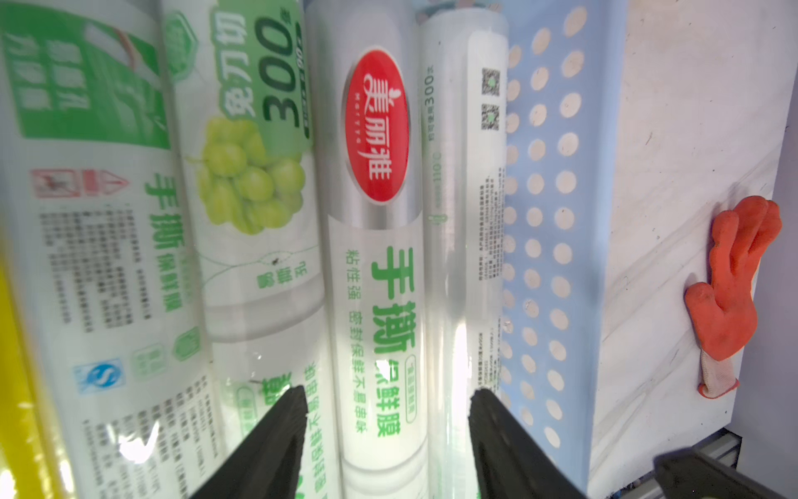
(1) The plastic wrap roll at (464, 35), left of the hand or right of it? Use a full sentence.
Solution: Relative to the end effector, the plastic wrap roll at (464, 35) falls on the right.
(2) Would a 0.056 m advance of the TCP along its approach vector fall short of the plastic wrap roll at (464, 35)? (Y/N)
Solution: Y
(3) What's the image-vertical offset of the plastic wrap roll at (464, 35) from the gripper's line in the wrist camera (metres)? Use a full sentence.
Solution: Aligning the fingers with the plastic wrap roll at (464, 35), as seen in the wrist camera, takes a vertical move of 0.110 m up.
